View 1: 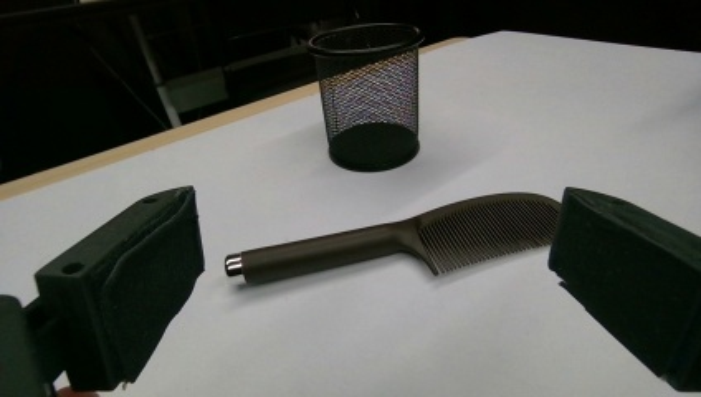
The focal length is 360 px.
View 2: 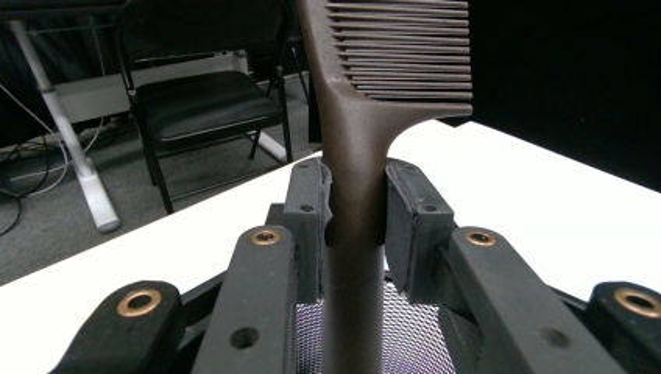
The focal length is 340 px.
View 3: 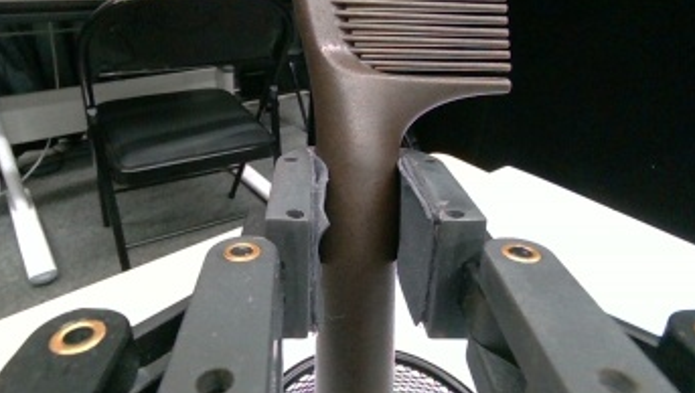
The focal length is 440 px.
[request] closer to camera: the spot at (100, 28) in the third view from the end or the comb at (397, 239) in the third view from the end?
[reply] The closer one is the comb at (397, 239) in the third view from the end.
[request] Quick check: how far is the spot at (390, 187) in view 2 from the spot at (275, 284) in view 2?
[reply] That's roughly 0.049 metres.
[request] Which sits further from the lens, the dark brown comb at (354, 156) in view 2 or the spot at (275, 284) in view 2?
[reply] the dark brown comb at (354, 156) in view 2
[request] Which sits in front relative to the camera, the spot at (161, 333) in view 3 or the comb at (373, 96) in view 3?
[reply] Looks like the spot at (161, 333) in view 3.
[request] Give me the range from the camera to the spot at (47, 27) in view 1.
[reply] It's 0.828 metres away.
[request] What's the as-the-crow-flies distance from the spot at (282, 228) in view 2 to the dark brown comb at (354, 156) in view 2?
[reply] About 0.034 metres, straight-line.
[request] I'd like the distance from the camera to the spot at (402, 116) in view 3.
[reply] Somewhere near 0.102 metres.
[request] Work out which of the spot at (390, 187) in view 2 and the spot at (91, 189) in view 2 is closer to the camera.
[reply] Looks like the spot at (390, 187) in view 2.
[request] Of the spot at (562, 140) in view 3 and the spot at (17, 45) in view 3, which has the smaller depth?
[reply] I'd say the spot at (562, 140) in view 3.
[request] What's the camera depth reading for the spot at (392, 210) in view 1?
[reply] It's about 0.258 metres away.
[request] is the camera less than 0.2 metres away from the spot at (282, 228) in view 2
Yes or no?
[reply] yes
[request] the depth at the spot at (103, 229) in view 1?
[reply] Its depth is about 0.071 metres.
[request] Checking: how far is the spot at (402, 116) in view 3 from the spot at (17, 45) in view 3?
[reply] About 1.871 metres.
